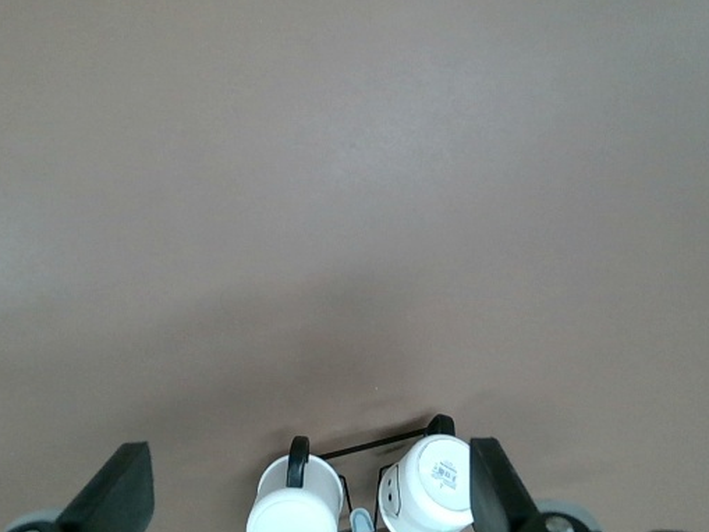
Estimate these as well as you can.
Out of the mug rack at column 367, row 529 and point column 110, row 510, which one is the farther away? The mug rack at column 367, row 529.
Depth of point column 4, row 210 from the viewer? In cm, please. Approximately 60.9 centimeters.
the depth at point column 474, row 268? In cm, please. Approximately 63.0 centimeters.
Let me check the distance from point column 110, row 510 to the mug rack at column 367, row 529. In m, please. Approximately 0.477 meters.
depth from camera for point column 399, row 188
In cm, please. Approximately 61.7 centimeters.
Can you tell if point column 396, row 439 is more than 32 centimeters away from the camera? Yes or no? Yes.
